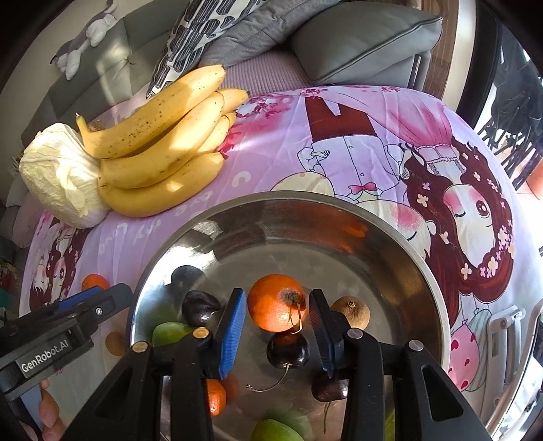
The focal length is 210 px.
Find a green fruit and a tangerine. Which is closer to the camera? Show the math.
Green fruit: pixel (168, 332), depth ~ 12.4 cm
Tangerine: pixel (276, 297), depth ~ 10.1 cm
Depths: 10.1 < 12.4
Closer: tangerine
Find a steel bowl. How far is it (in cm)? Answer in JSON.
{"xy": [326, 242], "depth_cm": 15.2}
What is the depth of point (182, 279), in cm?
15.8
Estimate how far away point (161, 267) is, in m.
0.147
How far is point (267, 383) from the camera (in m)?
0.126
